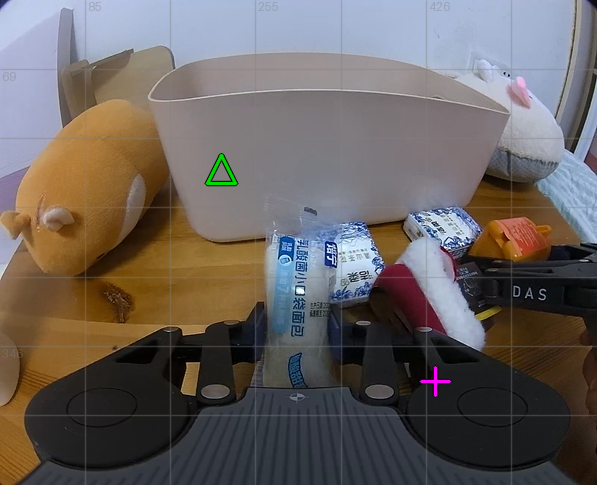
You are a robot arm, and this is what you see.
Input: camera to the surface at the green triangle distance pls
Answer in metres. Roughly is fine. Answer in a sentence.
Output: It's about 0.15 m away.
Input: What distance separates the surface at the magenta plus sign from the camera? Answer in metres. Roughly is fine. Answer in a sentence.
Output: I'd estimate 0.06 m.
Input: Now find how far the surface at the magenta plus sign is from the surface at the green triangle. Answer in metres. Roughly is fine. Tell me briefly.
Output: Best guess: 0.15 m.
